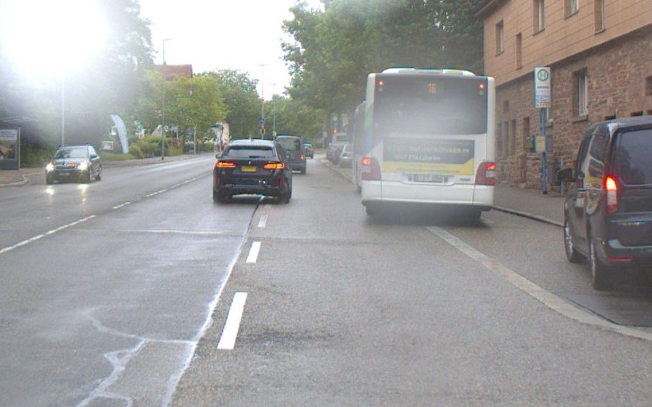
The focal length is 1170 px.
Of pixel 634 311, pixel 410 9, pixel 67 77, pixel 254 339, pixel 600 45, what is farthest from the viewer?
pixel 67 77

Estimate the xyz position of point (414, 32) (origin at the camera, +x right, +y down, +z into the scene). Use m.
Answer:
(3.56, -6.60, 47.12)

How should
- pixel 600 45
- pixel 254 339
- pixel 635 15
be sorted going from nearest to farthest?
pixel 254 339
pixel 635 15
pixel 600 45

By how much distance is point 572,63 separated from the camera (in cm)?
3317

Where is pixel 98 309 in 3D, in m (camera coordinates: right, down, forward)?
(-2.03, 0.90, 10.45)

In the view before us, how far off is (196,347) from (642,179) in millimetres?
5775

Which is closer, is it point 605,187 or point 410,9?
point 605,187

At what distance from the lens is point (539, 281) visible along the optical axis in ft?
41.1

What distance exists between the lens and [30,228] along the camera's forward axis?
760 inches

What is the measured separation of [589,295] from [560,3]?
72.8 ft

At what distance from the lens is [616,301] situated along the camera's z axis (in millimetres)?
12367

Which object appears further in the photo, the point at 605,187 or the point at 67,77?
the point at 67,77

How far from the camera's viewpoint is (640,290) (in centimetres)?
1245

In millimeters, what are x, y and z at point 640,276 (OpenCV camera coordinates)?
(3278, 713, 12462)

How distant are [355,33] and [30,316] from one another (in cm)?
4267

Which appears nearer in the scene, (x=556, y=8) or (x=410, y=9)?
(x=556, y=8)

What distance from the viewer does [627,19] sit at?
27148 millimetres

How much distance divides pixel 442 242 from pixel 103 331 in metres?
9.66

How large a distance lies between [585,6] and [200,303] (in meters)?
22.0

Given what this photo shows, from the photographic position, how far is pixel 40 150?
7280cm

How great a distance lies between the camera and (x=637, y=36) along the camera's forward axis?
89.3 feet

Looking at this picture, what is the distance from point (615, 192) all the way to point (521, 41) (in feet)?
90.4

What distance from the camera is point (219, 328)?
9.73 meters
